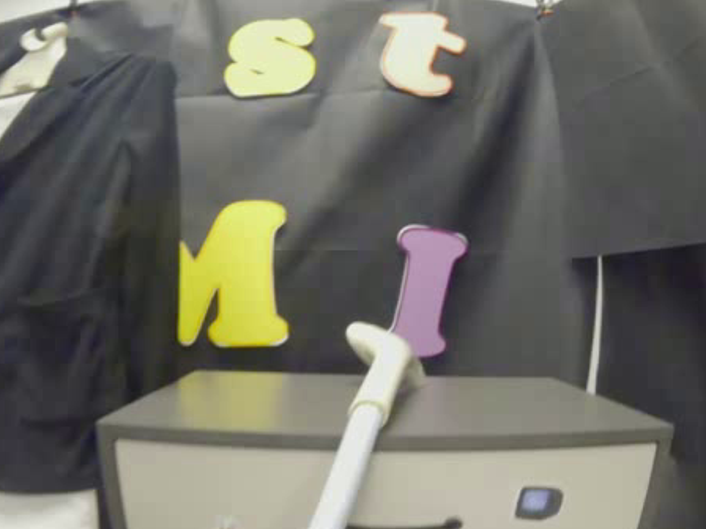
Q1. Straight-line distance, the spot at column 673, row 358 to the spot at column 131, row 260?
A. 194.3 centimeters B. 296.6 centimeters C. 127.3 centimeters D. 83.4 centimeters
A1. D

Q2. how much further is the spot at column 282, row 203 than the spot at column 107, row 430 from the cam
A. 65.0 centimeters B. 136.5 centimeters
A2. A

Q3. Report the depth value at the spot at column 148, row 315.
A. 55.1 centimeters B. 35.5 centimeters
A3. A

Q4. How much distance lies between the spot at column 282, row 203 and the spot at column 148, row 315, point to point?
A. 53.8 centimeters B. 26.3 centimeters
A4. A

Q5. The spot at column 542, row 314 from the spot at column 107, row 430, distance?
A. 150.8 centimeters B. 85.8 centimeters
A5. B

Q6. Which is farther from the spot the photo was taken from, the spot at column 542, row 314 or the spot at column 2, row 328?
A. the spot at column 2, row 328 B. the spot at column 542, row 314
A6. B

